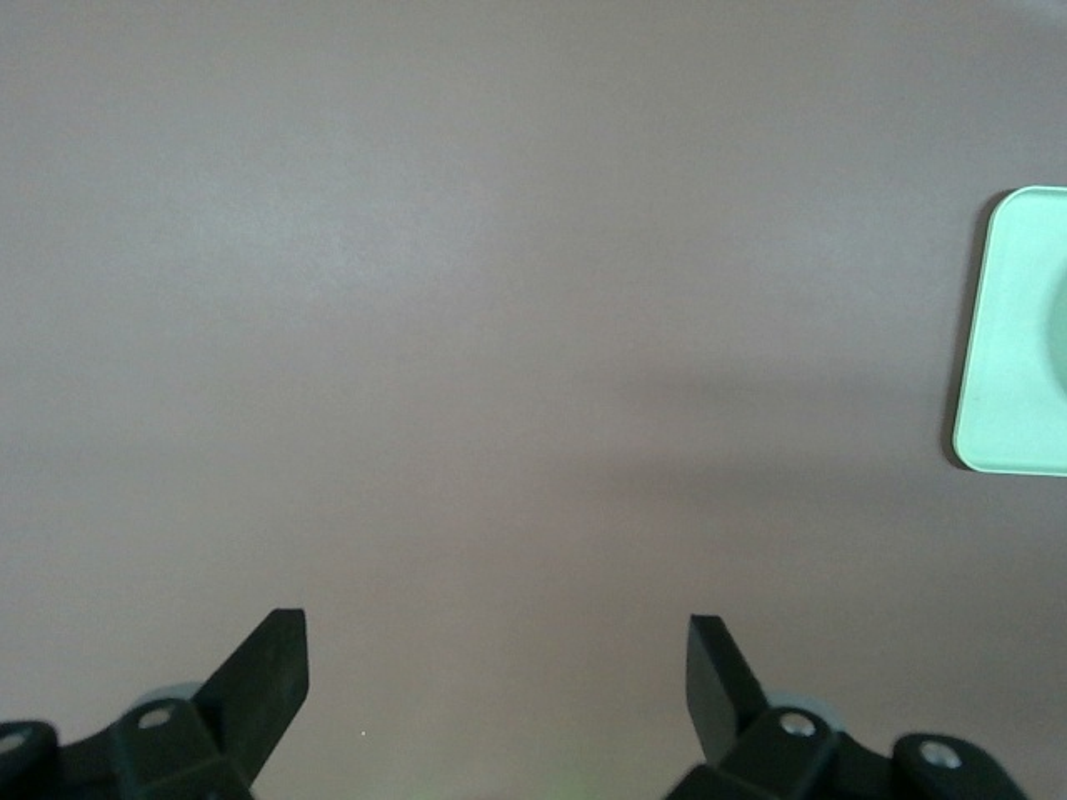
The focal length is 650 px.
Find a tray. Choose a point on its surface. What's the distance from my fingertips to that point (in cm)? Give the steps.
Where the fingertips would meet: pixel (498, 651), depth ≈ 16.4 cm
Tray: pixel (1019, 332), depth ≈ 60.5 cm
Forward = object depth - fingertip depth = 60.5 - 16.4 = 44.1 cm
Right of the fingertips ≈ 46.5 cm
Down from the fingertips ≈ -13.3 cm
Total distance = √(forward² + right² + down²) = √(44.1² + 46.5² + (-13.3)²) = 65.5 cm
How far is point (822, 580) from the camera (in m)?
0.645
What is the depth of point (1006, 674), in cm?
66.2
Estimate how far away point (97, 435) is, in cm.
61.8
